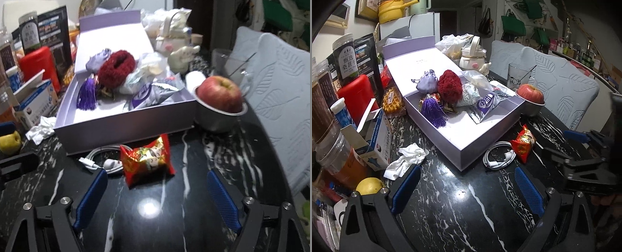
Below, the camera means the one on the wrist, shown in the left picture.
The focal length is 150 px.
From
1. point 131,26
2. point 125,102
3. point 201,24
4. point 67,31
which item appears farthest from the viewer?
point 201,24

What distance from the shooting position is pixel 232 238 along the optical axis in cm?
11.6

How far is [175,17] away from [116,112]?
29.3 cm

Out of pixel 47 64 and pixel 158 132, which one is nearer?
pixel 158 132

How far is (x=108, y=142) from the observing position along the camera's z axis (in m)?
0.22

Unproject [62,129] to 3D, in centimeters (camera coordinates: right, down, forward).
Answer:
(-13.1, 0.4, 17.9)

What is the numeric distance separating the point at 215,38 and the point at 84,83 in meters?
3.72

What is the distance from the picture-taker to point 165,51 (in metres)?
0.36

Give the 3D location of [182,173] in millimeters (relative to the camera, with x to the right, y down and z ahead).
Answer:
(37, 64, 190)

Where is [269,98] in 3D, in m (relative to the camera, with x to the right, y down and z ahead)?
(0.351, -0.087, 0.352)

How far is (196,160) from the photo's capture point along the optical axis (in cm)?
20.5

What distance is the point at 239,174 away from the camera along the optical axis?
182mm

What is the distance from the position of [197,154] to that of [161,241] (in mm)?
134

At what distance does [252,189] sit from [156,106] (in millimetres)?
183

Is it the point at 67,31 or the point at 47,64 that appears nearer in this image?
the point at 47,64

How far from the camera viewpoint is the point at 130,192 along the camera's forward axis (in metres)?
0.17

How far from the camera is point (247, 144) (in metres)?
0.22

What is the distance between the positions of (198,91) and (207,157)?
0.10 metres

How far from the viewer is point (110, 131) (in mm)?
208

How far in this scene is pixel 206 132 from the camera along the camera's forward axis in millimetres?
248

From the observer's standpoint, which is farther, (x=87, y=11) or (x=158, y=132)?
(x=87, y=11)

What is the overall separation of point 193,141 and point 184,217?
0.12 metres

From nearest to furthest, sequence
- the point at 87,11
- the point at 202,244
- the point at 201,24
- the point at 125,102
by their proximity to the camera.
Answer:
1. the point at 202,244
2. the point at 125,102
3. the point at 87,11
4. the point at 201,24
